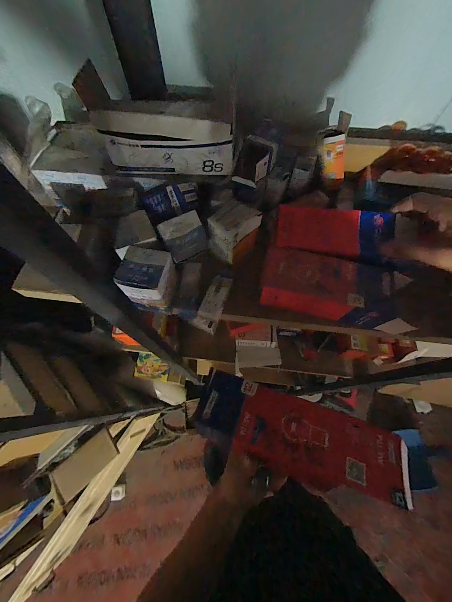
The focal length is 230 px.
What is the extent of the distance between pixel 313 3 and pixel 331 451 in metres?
0.50

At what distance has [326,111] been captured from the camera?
13.48 inches

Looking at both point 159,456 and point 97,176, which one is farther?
point 159,456

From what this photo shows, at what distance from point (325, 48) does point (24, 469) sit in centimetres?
94.2

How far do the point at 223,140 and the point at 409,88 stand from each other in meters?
0.30

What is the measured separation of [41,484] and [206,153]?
1.03m

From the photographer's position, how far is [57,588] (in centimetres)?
106.3

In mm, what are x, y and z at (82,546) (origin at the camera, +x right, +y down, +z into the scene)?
(-662, 1130, 1119)

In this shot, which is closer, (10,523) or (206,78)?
(206,78)

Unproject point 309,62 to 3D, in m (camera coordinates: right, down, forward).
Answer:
(0.114, -0.325, 0.308)

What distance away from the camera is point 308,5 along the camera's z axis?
27.0 centimetres

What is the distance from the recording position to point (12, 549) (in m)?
0.95

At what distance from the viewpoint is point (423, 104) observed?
32.9cm

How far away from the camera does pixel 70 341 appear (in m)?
0.77

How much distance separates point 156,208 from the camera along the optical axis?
0.931ft

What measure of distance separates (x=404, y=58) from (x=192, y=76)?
0.932ft

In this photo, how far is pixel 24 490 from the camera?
1.808 feet

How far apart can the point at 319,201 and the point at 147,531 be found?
1.61 m

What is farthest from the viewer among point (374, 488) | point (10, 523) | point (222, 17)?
point (10, 523)

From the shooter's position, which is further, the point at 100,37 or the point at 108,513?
the point at 108,513

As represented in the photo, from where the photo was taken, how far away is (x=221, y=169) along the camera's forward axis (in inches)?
11.43

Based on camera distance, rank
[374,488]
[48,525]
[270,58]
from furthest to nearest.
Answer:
[48,525] > [270,58] > [374,488]

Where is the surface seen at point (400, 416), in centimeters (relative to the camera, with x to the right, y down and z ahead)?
(94.8, 62.5, 128.3)
